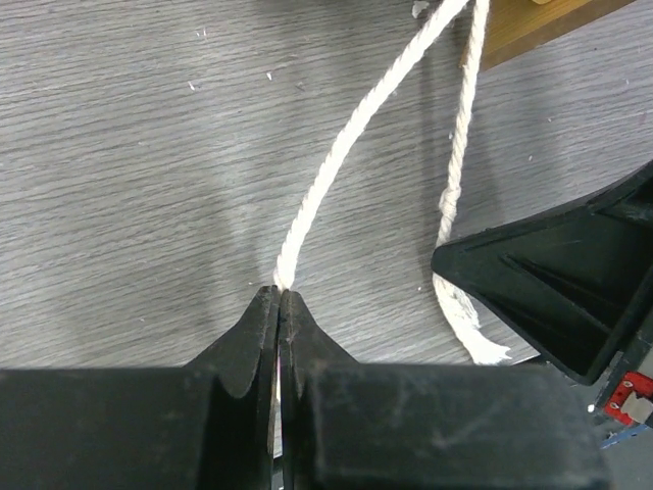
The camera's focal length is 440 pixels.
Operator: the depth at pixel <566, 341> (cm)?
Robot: 17.5
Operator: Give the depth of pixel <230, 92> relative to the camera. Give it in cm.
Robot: 18.9
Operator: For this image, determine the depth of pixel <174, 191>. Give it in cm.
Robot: 18.4
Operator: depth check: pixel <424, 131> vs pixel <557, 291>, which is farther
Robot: pixel <424, 131>
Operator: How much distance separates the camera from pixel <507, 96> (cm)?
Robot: 23.6
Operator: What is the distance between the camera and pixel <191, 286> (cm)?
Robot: 18.9
